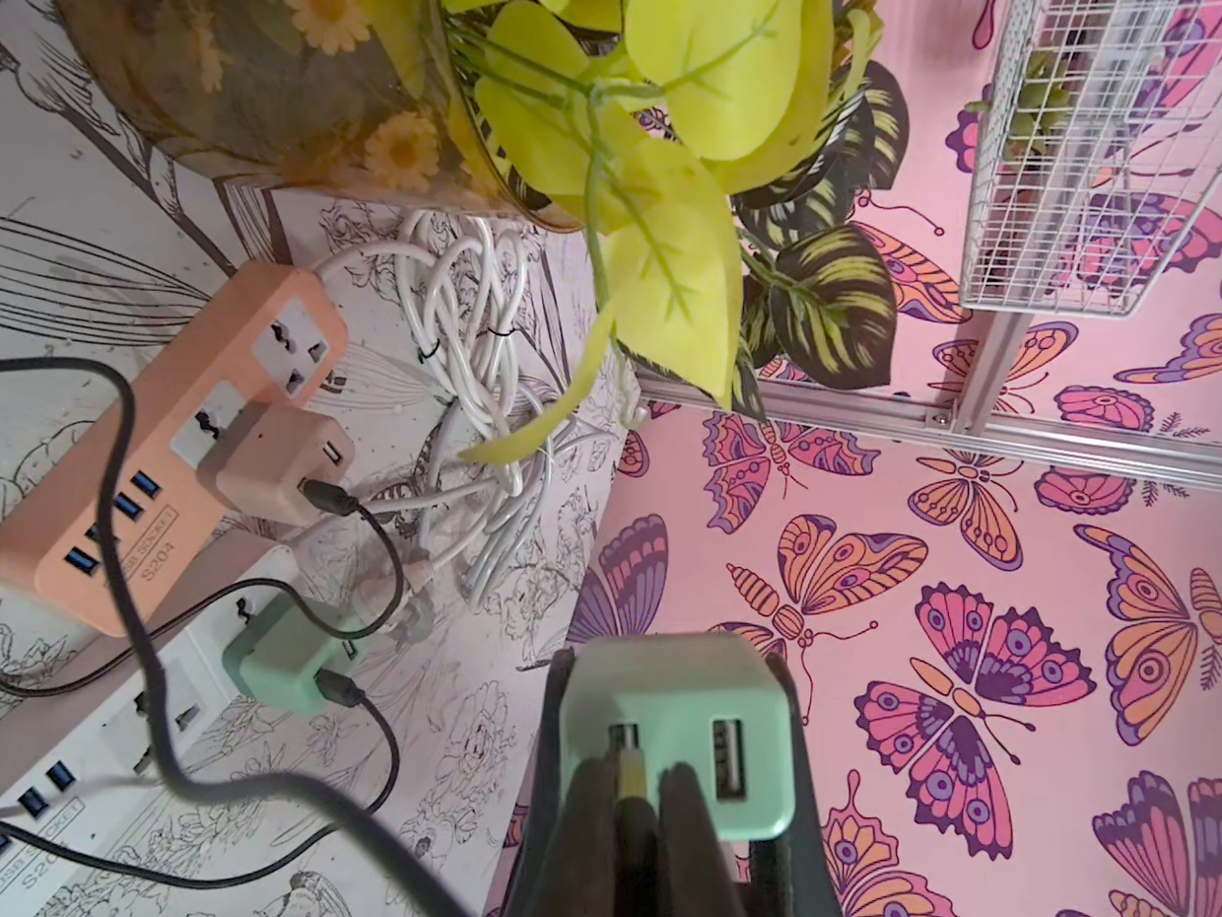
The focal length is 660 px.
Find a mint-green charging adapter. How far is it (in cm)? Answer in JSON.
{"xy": [685, 697], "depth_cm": 11.4}
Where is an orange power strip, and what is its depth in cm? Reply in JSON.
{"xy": [265, 340], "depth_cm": 29.6}
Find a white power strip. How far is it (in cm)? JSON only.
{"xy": [54, 771], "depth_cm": 24.0}
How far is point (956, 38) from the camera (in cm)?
44.8
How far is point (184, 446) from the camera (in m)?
0.268
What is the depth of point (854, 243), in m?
0.245
